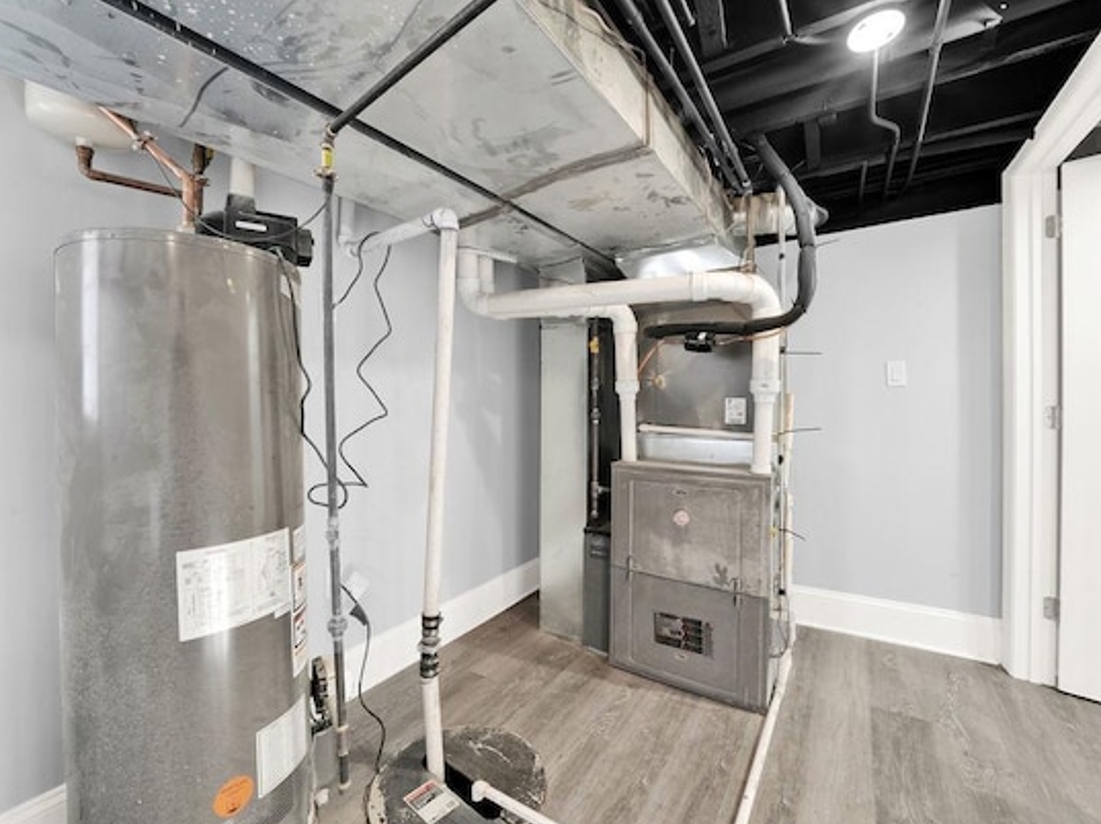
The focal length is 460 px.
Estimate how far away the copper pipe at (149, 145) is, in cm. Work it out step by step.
Edges: (107, 108), (193, 229)
True span ~ 41.0 cm
Span in the image = sqrt((193 - 107)**2 + (229 - 108)**2) = 148 px
Depth = focal length * true span / span in the image = 460 * 41.0 / 148 = 127.4 cm
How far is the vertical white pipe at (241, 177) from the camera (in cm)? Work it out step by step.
Edges: (243, 159), (241, 196)
True span ~ 11.8 cm
Span in the image = sqrt((243 - 241)**2 + (196 - 159)**2) = 37 px
Depth = focal length * true span / span in the image = 460 * 11.8 / 37 = 146.7 cm
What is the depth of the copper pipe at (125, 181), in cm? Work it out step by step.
Edges: (75, 147), (180, 198)
True span ~ 32.8 cm
Span in the image = sqrt((180 - 75)**2 + (198 - 147)**2) = 117 px
Depth = focal length * true span / span in the image = 460 * 32.8 / 117 = 129.0 cm
